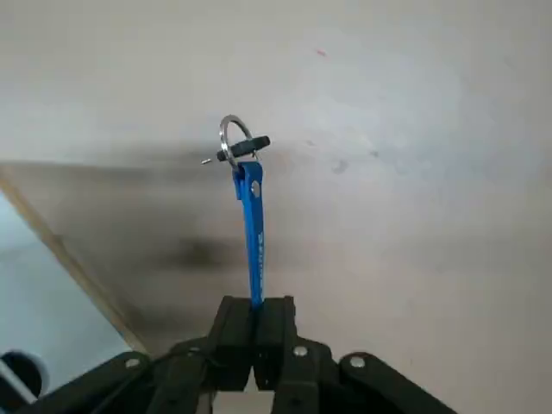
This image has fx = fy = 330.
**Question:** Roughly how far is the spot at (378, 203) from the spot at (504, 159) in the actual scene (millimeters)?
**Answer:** around 124 mm

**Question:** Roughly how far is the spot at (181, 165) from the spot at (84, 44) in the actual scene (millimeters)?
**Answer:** around 134 mm

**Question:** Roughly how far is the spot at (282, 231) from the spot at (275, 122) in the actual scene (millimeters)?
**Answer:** around 103 mm

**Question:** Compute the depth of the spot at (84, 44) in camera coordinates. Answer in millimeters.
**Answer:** around 294 mm

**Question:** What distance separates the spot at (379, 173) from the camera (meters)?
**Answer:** around 0.313 m

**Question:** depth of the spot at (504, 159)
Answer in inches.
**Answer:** around 12.2 in

